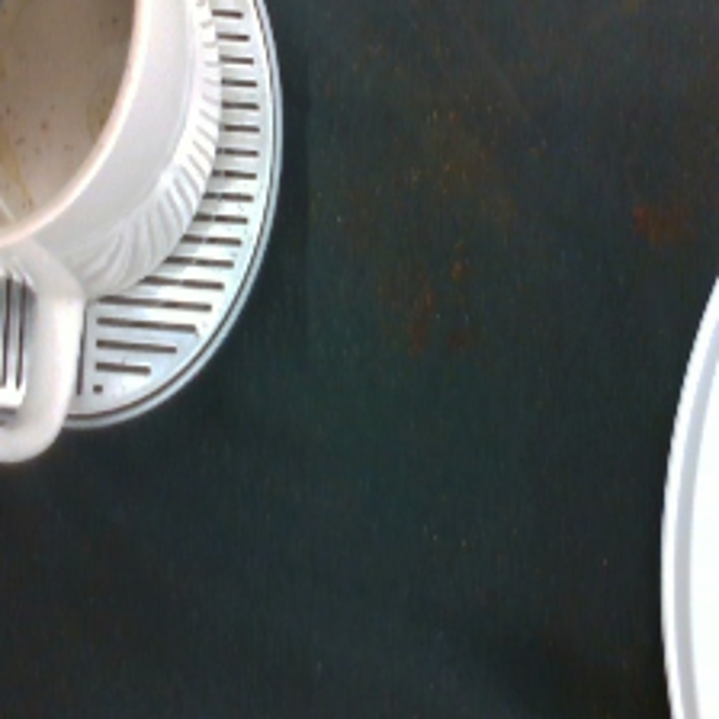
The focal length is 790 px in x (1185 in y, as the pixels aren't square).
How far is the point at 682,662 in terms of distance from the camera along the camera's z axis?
1.010 feet

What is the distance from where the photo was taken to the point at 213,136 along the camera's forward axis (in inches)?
11.43

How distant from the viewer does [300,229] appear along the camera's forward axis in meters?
0.321

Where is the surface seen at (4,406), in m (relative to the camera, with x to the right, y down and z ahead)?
(-0.136, 0.011, 0.297)

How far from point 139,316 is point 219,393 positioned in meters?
0.039

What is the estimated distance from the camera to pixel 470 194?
1.059 feet

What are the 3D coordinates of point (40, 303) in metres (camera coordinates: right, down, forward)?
(-0.112, -0.013, 0.269)

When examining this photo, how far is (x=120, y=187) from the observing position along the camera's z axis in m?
0.228

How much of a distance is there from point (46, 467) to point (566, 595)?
0.211m

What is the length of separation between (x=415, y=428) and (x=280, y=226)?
7.8cm

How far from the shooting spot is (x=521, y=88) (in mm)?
324

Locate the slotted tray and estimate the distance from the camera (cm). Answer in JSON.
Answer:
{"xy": [194, 290], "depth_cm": 29.6}

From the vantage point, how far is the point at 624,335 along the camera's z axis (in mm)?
321

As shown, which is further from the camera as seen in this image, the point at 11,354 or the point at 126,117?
the point at 11,354

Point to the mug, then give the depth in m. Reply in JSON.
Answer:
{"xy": [81, 126], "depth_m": 0.291}

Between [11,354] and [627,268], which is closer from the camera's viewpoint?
[11,354]

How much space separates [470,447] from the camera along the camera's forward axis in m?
0.320

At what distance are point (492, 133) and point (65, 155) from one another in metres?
0.165

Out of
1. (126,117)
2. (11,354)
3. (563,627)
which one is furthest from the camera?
(563,627)
